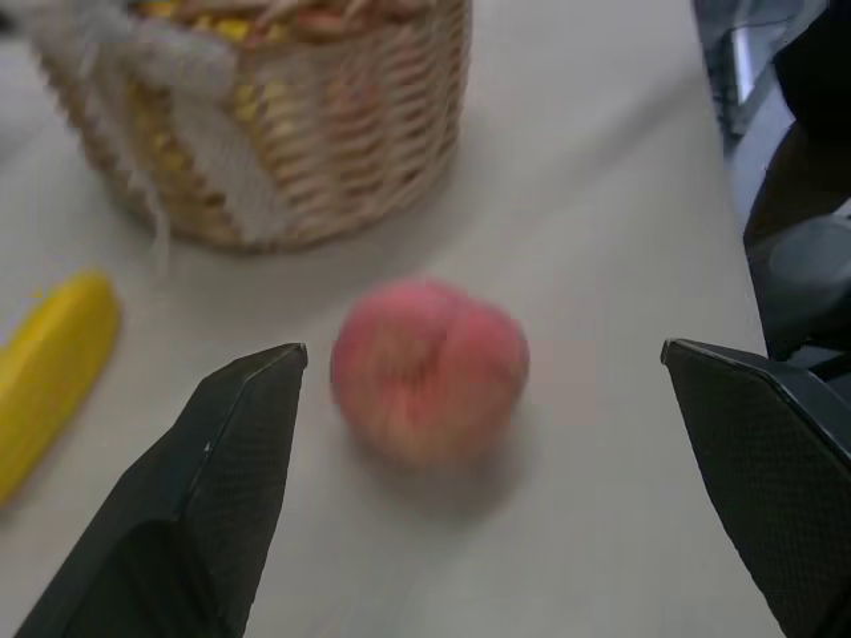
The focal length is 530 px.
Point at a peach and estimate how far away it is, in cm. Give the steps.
Pixel: (428, 368)
Opposite edges: (340, 333), (510, 413)
Apparent size = sqrt((510 - 340)^2 + (413 - 333)^2) = 188 px
True size ≈ 5.5 cm
Depth = focal length * true size / apparent size = 530 * 5.5 / 188 = 15.5 cm
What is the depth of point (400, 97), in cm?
21.1
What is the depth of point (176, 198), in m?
0.216
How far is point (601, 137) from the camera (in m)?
0.303
